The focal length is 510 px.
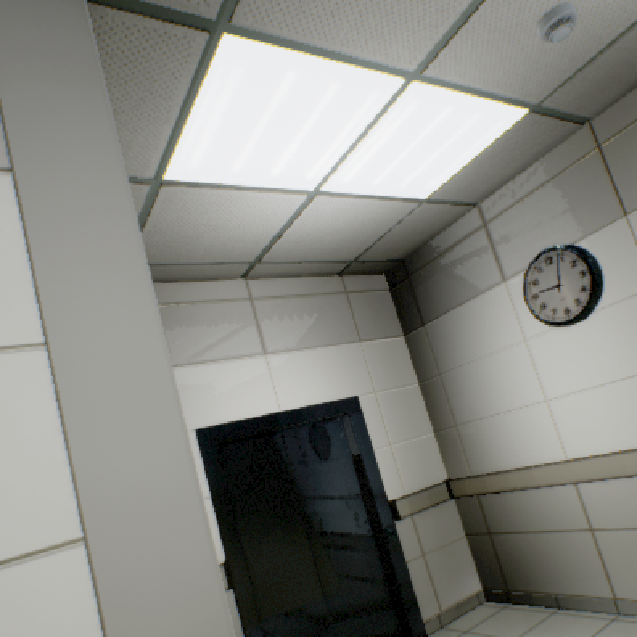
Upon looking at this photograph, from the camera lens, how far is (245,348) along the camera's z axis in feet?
13.9

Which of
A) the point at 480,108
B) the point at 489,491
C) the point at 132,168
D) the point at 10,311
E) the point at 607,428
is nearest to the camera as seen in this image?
the point at 10,311

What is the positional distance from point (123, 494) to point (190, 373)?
2696 millimetres

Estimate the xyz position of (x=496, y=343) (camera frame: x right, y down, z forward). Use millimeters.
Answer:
(1483, 227, 4216)

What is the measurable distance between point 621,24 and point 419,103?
3.42ft

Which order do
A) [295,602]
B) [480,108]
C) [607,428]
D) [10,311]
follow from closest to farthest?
[10,311] < [480,108] < [607,428] < [295,602]

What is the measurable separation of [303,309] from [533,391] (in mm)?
2065

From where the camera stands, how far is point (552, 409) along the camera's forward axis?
12.5 feet

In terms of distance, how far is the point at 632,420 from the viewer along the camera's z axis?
10.9ft

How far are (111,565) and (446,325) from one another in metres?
3.88

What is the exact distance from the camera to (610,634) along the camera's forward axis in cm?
317

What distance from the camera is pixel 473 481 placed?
14.5ft

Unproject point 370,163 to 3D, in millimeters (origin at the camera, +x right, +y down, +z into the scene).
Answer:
(329, -927, 3269)

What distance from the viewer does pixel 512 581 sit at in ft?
13.7

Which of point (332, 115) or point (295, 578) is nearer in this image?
point (332, 115)

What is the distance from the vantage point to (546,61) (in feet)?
9.17

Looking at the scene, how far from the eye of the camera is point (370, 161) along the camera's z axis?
325 cm

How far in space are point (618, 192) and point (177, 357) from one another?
325cm

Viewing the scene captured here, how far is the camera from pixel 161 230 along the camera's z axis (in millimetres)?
3367

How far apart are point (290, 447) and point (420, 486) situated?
4.32 ft

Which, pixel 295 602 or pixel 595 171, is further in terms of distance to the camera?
pixel 295 602

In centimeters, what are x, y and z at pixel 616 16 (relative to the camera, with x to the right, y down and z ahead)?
(145, -144, 261)

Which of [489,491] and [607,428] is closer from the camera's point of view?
[607,428]
